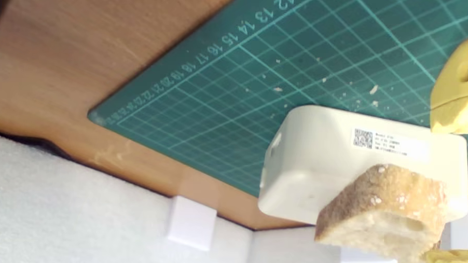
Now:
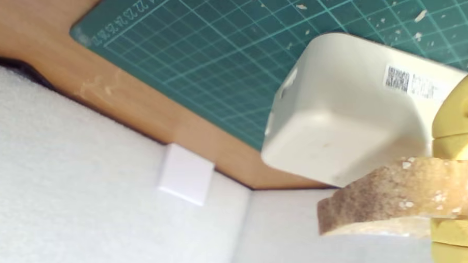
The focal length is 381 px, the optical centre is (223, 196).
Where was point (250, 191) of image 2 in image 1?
[251, 232]
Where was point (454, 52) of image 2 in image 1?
[408, 112]
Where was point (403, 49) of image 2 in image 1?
[365, 113]
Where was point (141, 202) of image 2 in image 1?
[152, 252]
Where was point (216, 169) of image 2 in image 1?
[218, 215]
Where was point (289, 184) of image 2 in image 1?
[287, 224]
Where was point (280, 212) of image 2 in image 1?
[281, 250]
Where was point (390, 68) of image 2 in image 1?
[356, 130]
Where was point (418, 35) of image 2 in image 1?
[375, 102]
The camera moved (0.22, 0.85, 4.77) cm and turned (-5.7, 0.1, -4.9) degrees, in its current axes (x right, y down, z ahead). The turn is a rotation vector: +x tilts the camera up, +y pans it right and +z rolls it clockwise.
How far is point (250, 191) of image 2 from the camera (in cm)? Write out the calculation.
Match in image 1: (251, 232)
Lens distortion: small
Corrected for the turn = (251, 232) rotated by (5.7, -0.1, 4.9) degrees = (249, 196)
Disparity in y = 196 − 191 = 5 px, too small to triangulate
Estimated depth ≈ 65.7 cm
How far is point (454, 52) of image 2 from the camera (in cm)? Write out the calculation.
Match in image 1: (408, 112)
Lens distortion: small
Corrected for the turn = (408, 112) rotated by (5.7, -0.1, 4.9) degrees = (420, 88)
Disparity in y = 88 − 52 = 36 px
Pixels from centre = 88 − 196 = -108 px
Depth = (focal length × move down − pixels from centre × move ahead) / disparity = (381 × 0.85 − (-108) × 4.77) / 36 = (323.85 − (-515.16)) / 36 = 839.01 / 36 = 23.3 cm
